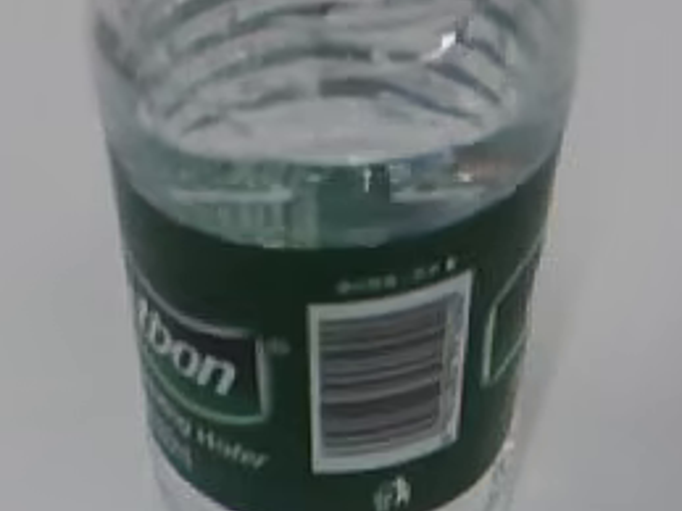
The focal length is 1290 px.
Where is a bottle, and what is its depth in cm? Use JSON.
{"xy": [330, 351], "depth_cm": 16.1}
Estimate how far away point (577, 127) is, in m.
0.299
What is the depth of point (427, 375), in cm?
16.8
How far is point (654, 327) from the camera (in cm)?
25.2
